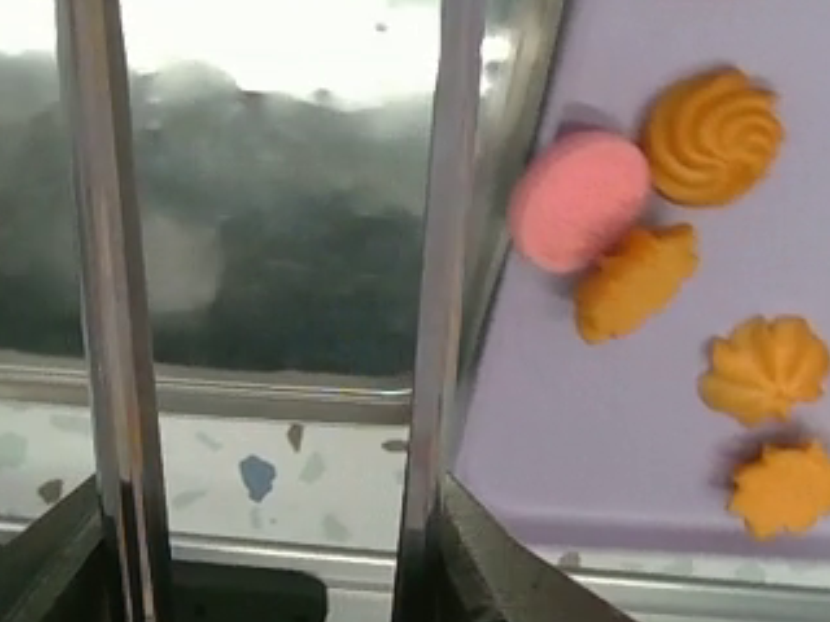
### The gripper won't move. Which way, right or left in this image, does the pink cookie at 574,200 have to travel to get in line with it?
left

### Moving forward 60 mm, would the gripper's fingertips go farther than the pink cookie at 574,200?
no

